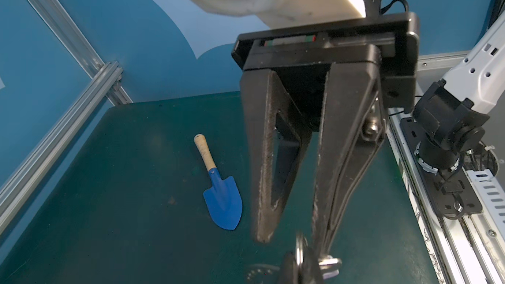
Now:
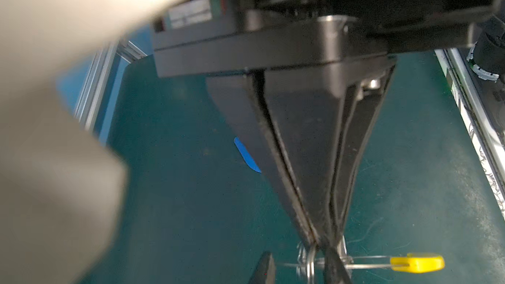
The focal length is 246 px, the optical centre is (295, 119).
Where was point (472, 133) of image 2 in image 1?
[418, 215]
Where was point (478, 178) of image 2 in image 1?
[423, 256]
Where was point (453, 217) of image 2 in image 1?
out of view
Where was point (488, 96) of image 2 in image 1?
[430, 186]
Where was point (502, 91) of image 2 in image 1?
[440, 182]
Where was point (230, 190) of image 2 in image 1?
[188, 242]
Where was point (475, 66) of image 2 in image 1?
[420, 159]
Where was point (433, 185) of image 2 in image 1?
[384, 259]
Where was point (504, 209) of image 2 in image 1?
out of view
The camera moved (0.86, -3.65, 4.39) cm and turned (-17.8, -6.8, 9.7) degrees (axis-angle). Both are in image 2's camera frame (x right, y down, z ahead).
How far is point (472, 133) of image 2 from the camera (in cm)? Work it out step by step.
In image 1: (418, 215)
Lens distortion: small, but non-square pixels can throw off triangulation
Depth ≈ 34.5 cm
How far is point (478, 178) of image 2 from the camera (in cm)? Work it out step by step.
In image 1: (423, 256)
Lens distortion: small, but non-square pixels can throw off triangulation
Depth ≈ 32.3 cm
